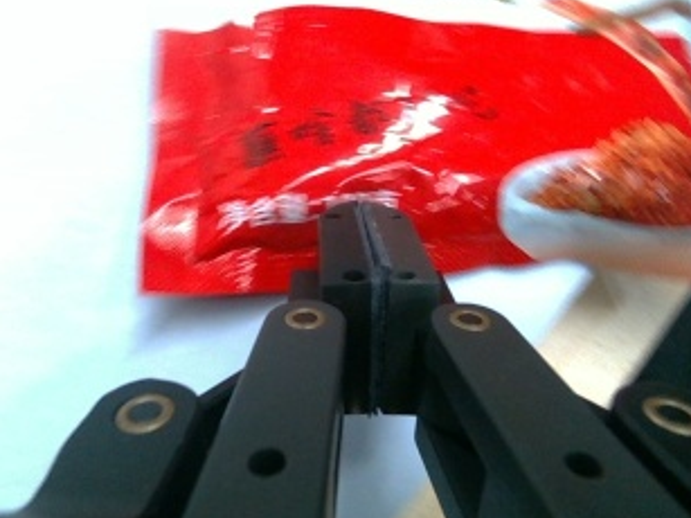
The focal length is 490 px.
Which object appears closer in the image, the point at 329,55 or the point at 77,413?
the point at 77,413

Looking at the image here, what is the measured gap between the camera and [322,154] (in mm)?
114

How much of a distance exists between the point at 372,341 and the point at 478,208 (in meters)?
0.048

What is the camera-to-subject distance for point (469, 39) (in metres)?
0.139

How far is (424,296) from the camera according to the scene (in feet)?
0.263

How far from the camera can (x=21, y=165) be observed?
0.108m

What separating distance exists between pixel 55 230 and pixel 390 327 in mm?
78

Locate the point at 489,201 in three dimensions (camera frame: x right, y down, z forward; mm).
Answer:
(34, -14, 118)

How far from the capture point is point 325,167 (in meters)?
0.109

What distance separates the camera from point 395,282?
0.260 feet

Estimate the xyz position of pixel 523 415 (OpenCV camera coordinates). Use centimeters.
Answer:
(2.1, 1.8, 5.7)

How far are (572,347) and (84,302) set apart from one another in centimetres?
11.1

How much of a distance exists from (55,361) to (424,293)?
0.253 ft

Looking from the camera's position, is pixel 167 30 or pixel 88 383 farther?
pixel 167 30

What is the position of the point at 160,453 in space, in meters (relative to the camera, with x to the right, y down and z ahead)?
(-0.021, 0.022, 0.054)

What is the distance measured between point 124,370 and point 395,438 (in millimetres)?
59

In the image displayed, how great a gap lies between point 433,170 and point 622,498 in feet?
0.280

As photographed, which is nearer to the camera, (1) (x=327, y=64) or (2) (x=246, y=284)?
(2) (x=246, y=284)

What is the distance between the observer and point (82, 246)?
106 mm

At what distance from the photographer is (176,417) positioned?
59 mm

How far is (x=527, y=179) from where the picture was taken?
0.122 m
